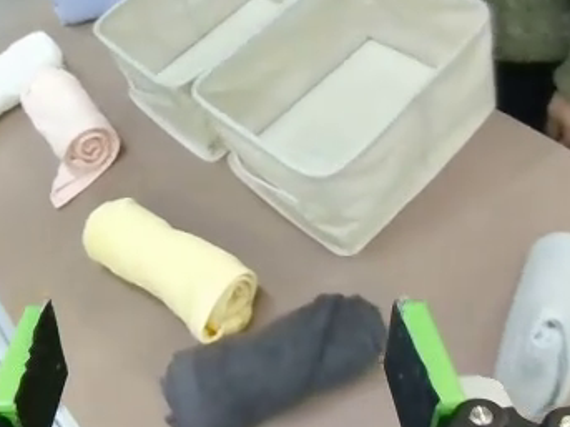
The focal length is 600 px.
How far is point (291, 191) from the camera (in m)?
0.59
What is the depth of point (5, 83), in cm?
94.4
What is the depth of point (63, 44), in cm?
105.2
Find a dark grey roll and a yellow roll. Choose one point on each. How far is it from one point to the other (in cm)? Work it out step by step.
Dark grey roll: pixel (260, 371), depth ~ 51.0 cm
Yellow roll: pixel (168, 265), depth ~ 60.2 cm
Gap in the image plane ~ 11.8 cm
Depth gap = 60.2 - 51.0 = 9.2 cm
Total distance = sqrt(gap in the image plane**2 + depth gap**2) = sqrt(11.8**2 + 9.2**2) = 15.0 cm
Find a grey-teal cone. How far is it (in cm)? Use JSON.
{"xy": [545, 324], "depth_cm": 33.4}
